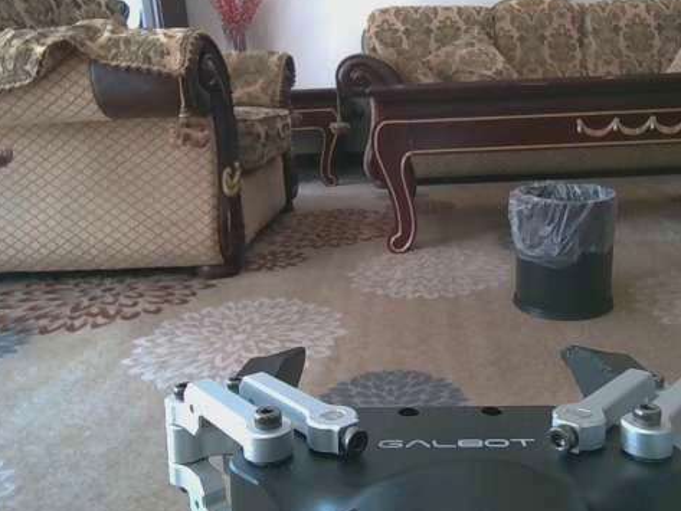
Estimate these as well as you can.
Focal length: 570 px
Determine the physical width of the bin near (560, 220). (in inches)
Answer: Just about 8 inches.
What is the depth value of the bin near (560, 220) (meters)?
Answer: The camera is 1.17 meters from the bin near (560, 220).
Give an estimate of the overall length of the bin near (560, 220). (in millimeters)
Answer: I'd put the bin near (560, 220) at 320 millimeters.
